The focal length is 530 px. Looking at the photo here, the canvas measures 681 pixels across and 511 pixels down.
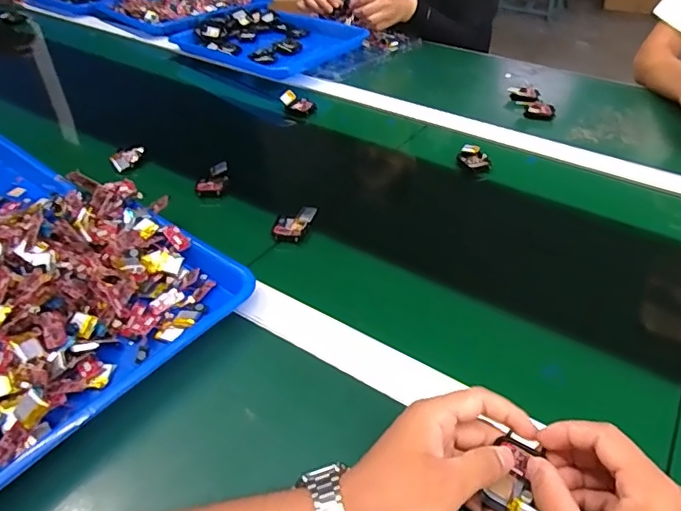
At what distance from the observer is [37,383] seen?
0.42 m

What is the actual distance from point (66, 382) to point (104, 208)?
169 millimetres

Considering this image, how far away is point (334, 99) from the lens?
32.55 inches

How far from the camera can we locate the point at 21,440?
403 mm

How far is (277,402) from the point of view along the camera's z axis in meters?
0.43

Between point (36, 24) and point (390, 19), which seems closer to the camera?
point (390, 19)

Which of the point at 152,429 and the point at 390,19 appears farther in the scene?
the point at 390,19

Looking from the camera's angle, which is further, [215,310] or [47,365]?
[215,310]

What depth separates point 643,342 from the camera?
1.04 metres

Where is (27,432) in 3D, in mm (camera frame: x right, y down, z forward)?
(-217, 122, 405)

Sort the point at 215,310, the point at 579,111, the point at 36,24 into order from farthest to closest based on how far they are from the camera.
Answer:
the point at 36,24, the point at 579,111, the point at 215,310

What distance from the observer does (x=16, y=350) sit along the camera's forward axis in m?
0.42

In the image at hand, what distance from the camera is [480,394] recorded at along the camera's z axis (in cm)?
34.3

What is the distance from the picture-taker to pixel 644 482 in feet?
0.87

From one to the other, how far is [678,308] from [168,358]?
94.8 cm

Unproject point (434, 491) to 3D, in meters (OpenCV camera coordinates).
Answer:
(0.053, 0.130, 0.298)

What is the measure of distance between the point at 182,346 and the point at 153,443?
3.04 inches

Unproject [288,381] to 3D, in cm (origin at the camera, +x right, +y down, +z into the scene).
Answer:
(-4.0, 10.0, 43.9)

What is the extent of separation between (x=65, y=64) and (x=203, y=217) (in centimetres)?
92.9

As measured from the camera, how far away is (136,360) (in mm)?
454

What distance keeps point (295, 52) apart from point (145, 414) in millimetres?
687

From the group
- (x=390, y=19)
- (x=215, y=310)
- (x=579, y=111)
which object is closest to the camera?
(x=215, y=310)
